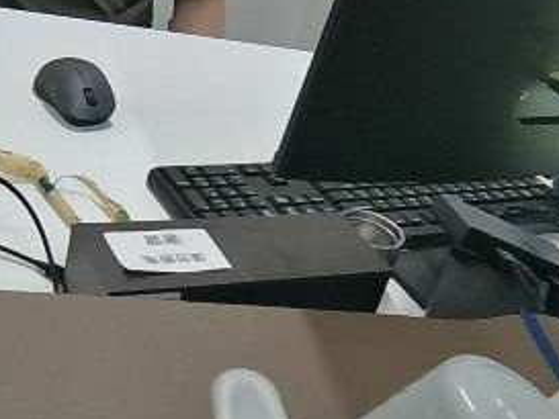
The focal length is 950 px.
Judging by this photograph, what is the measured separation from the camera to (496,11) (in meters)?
0.629

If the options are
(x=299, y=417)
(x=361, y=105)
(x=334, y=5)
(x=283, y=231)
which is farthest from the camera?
(x=283, y=231)

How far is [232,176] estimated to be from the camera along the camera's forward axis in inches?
34.49

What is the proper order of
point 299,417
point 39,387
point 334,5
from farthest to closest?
1. point 334,5
2. point 299,417
3. point 39,387

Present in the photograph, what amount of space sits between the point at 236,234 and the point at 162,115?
319 millimetres

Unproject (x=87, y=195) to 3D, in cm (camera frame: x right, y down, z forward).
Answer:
(-16.6, -1.3, 80.9)

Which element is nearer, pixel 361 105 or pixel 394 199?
pixel 361 105

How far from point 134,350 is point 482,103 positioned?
0.316 meters

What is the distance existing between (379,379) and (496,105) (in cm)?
24.3

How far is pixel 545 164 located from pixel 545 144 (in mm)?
23

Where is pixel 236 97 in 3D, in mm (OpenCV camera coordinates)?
(-49, -126, 1071)

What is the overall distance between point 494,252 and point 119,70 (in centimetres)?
46.9

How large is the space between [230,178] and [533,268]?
0.274m

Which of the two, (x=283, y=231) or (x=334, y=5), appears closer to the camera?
(x=334, y=5)

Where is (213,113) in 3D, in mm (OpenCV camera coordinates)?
(-71, -103, 1021)

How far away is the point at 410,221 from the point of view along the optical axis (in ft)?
2.912

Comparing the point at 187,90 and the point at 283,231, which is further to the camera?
the point at 187,90

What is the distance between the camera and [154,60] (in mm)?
1100

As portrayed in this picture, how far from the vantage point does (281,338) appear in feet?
1.782

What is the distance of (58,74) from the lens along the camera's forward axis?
93.7cm

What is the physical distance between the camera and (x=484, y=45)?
2.105 feet

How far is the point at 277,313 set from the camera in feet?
1.849

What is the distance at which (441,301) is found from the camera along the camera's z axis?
746 mm
